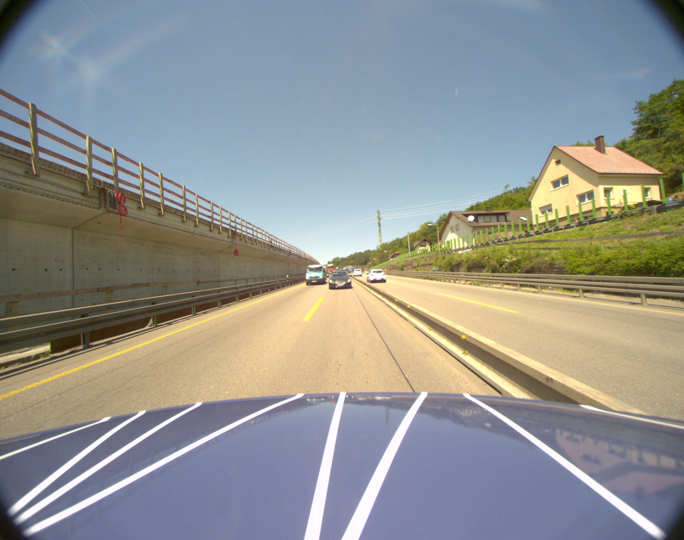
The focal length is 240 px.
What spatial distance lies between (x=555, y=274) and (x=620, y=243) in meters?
2.80

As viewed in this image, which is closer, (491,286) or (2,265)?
(2,265)

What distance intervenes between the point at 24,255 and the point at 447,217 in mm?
53827

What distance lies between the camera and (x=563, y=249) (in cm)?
1262

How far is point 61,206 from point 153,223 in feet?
11.7

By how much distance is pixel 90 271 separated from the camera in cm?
895

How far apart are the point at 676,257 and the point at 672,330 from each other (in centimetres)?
523

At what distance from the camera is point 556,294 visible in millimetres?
12075

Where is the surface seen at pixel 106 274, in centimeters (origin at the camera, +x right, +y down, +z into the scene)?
(-940, 5, 954)

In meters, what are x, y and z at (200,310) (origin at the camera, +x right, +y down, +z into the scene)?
(-6.50, 1.70, 10.92)

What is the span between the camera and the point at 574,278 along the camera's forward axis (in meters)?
10.1

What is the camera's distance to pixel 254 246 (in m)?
23.2

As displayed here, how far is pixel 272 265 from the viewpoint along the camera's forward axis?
32.2 m

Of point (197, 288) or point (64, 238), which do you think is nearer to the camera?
point (64, 238)

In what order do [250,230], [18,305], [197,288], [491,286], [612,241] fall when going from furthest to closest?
[250,230], [491,286], [197,288], [612,241], [18,305]

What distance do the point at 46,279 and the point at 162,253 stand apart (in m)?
5.14

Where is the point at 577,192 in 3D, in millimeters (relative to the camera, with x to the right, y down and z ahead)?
(26197, -8968, 26861)

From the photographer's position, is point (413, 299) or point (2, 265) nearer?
point (2, 265)

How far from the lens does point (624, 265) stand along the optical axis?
9467mm

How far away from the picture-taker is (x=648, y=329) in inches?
221

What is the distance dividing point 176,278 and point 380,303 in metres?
11.4

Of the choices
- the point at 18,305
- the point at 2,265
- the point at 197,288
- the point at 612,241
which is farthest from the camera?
the point at 197,288

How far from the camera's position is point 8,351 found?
4.01 m
